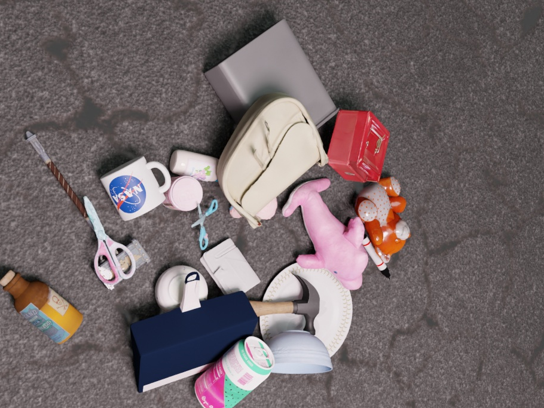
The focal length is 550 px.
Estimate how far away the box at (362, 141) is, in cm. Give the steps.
Opposite edges: (358, 110), (358, 182)
Real size ≈ 15.5 cm
Size in the image = 182 - 110 = 72 px
Distance from the camera = focal length × real size / size in the image = 550 × 15.5 / 72 = 118.4 cm
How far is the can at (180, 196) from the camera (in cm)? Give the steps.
Opposite edges: (164, 193), (203, 193)
Real size ≈ 7.5 cm
Size in the image = 203 - 164 = 39 px
Distance from the camera = focal length × real size / size in the image = 550 × 7.5 / 39 = 105.8 cm
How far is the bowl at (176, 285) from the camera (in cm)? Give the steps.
Opposite edges: (154, 295), (205, 279)
Real size ≈ 10.4 cm
Size in the image = √((205 - 154)² + (295 - 279)²) = 53 px
Distance from the camera = focal length × real size / size in the image = 550 × 10.4 / 53 = 107.9 cm
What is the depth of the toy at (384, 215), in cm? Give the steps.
Opposite edges: (368, 184), (401, 248)
Real size ≈ 16.6 cm
Size in the image = √((401 - 368)² + (248 - 184)²) = 72 px
Distance from the camera = focal length × real size / size in the image = 550 × 16.6 / 72 = 126.8 cm
